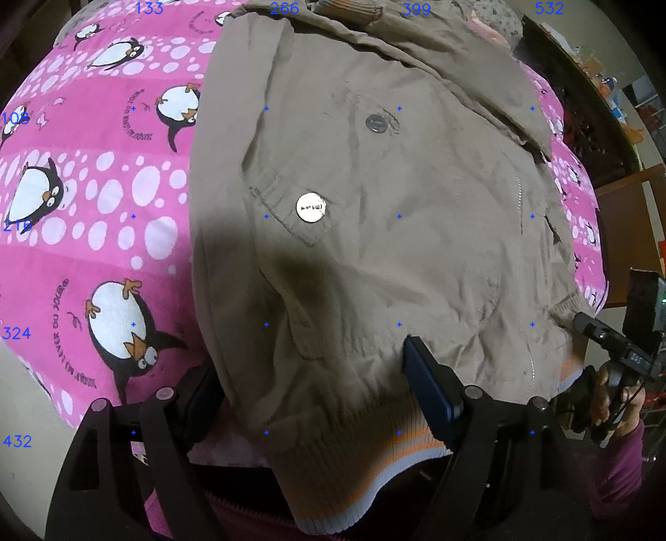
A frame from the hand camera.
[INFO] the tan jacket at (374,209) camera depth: 134 mm.
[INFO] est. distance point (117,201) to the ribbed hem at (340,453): 165 mm.
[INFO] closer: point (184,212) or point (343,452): Point (343,452).
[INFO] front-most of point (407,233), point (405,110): Point (407,233).
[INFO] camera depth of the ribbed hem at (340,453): 90 mm.
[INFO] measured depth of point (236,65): 113 mm.
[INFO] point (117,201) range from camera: 101 mm.
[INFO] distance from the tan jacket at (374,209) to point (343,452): 122 mm.
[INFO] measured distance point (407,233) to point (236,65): 148 mm.
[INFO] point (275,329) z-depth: 104 mm.
